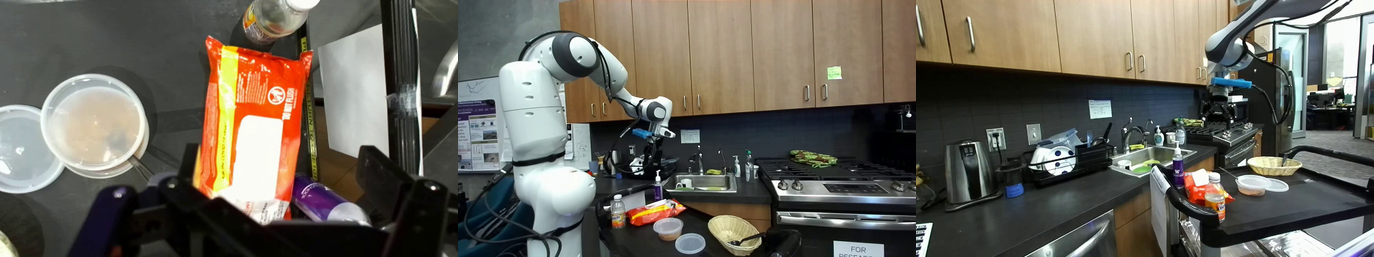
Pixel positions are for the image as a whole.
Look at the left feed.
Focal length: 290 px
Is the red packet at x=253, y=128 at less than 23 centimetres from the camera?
no
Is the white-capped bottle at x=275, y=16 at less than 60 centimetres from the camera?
yes
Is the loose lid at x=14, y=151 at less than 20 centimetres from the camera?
no
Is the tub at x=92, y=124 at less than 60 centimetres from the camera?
yes
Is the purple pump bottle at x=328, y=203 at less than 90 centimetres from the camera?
yes
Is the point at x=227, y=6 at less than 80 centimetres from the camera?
yes
